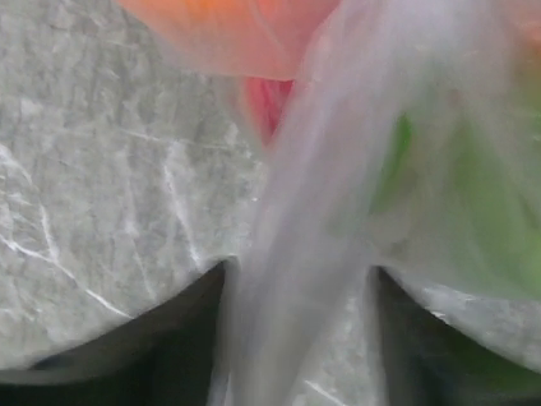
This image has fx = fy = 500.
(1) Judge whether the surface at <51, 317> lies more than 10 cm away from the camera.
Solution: Yes
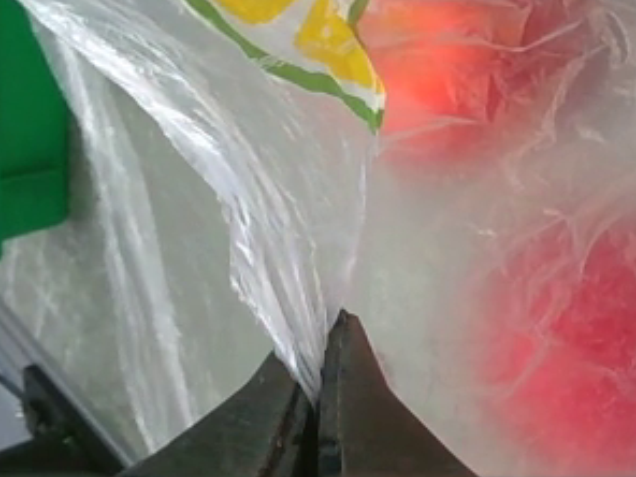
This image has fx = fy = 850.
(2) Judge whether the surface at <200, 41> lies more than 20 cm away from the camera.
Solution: No
